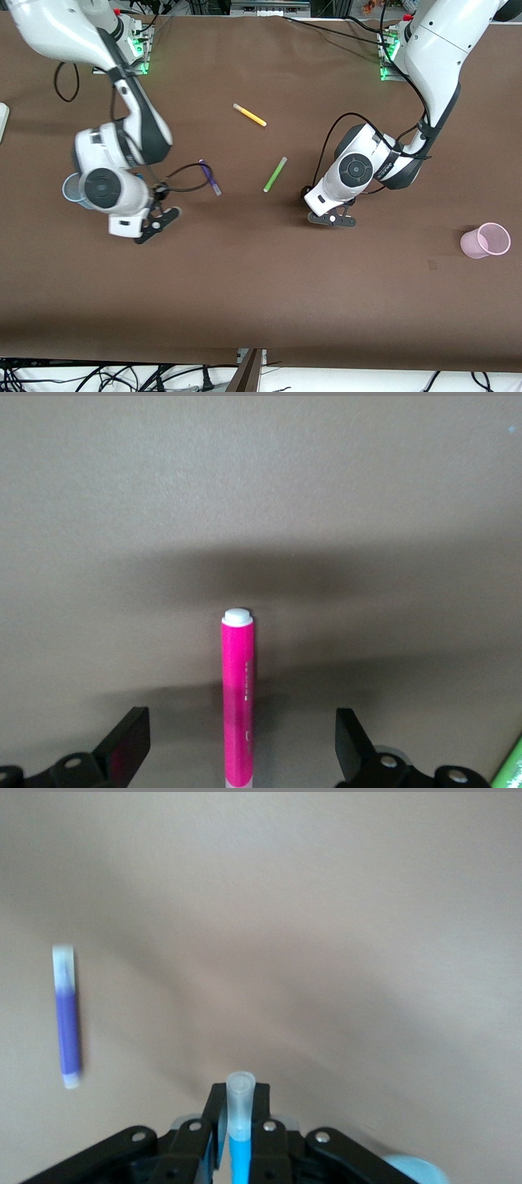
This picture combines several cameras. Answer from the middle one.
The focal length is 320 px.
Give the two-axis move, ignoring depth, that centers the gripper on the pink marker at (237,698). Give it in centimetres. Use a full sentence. Depth aside, aligning with the pink marker at (237,698) needs a move of 0.3 centimeters left and 1.3 centimeters up.
